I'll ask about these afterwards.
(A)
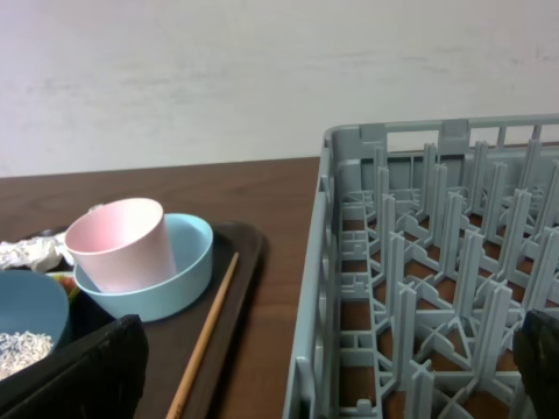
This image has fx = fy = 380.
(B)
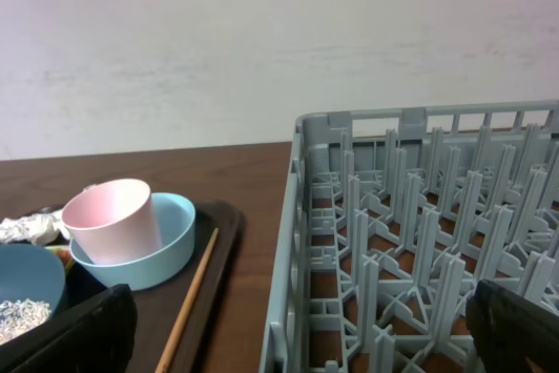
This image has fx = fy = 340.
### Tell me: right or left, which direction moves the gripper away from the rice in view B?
right

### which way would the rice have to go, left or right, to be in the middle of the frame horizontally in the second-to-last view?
right

